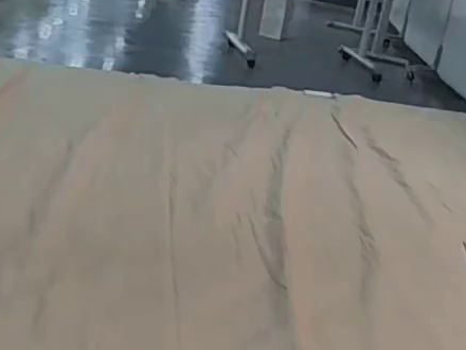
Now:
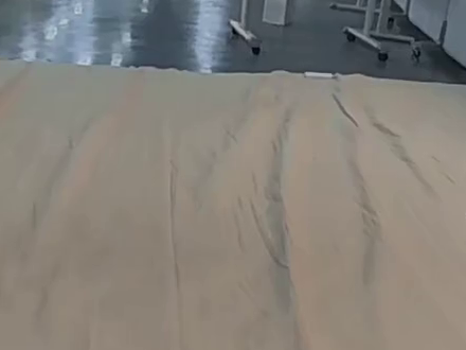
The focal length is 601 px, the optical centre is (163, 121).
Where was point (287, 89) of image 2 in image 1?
[287, 106]
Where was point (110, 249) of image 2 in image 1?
[109, 257]
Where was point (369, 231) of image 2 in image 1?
[366, 253]
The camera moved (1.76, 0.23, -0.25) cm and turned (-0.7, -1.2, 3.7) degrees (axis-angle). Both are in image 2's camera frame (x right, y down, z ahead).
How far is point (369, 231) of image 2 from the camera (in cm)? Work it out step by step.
Same point in image 1: (366, 253)
Lens distortion: too large to triangulate
Estimated depth ≈ 56.0 cm
